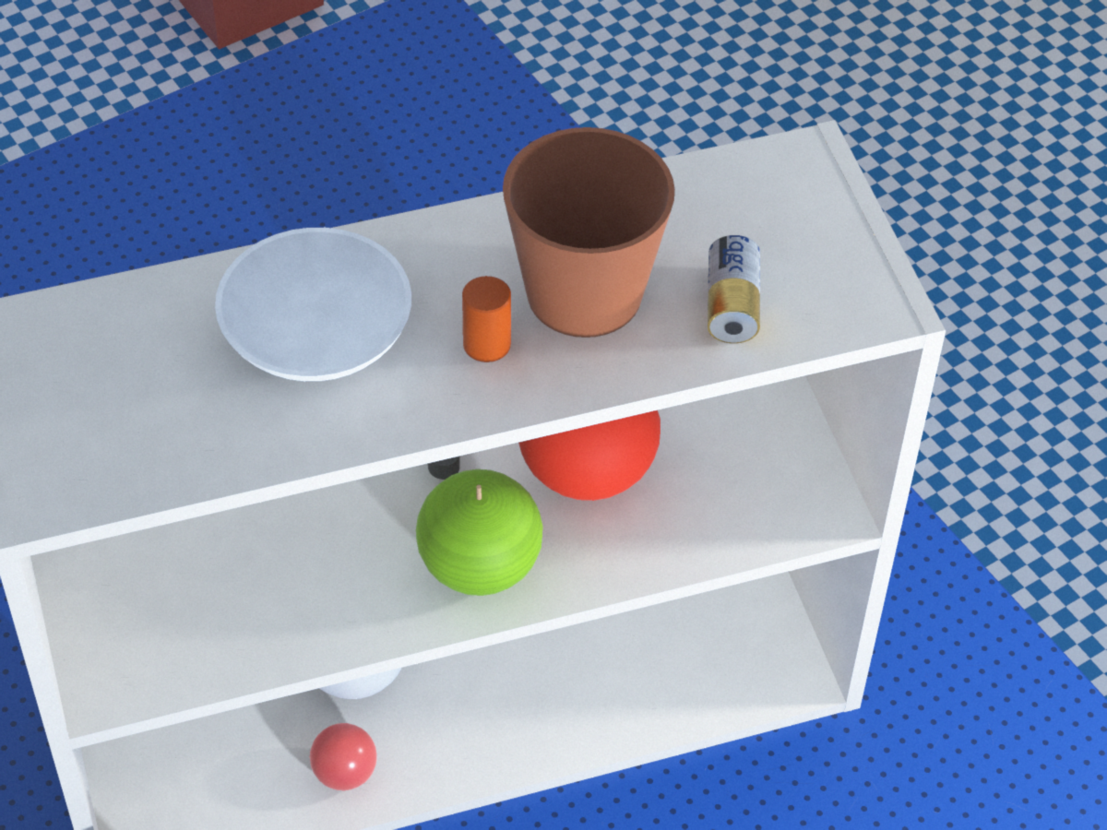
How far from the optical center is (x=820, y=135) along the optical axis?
1.293 metres

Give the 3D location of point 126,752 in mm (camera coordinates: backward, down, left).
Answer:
(-1458, 204, 257)

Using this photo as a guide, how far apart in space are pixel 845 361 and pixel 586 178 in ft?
0.518

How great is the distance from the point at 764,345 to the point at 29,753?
55.4 centimetres

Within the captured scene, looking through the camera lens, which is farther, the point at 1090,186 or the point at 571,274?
the point at 1090,186

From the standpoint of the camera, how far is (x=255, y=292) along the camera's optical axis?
1.205 metres

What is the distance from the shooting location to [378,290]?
1207 mm

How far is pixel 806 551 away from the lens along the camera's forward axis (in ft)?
4.402

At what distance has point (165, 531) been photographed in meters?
1.343

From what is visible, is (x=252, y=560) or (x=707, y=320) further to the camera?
(x=252, y=560)

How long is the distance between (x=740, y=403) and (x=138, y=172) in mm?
573

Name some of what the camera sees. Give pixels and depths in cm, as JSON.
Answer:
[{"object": "battery", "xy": [733, 289], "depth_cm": 119.1}, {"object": "cylinder", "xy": [486, 318], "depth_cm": 116.6}]

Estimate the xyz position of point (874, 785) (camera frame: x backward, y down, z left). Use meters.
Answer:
(-1.465, 0.224, -0.194)

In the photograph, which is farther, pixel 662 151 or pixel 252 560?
pixel 662 151

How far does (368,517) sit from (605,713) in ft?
0.740

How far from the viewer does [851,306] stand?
121.9cm

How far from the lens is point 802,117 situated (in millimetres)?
2792

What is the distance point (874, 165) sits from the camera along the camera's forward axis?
274.7cm
